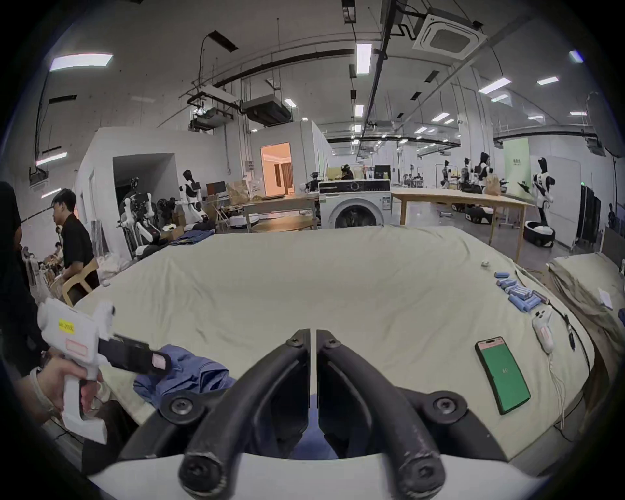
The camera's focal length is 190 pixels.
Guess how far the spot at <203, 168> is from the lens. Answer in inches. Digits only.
185
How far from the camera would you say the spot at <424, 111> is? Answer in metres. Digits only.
5.47
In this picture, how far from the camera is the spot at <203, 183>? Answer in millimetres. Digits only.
4771
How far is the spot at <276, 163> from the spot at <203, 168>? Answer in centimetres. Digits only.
268
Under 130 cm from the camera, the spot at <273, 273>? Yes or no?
yes
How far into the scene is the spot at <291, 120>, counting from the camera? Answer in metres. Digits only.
5.53
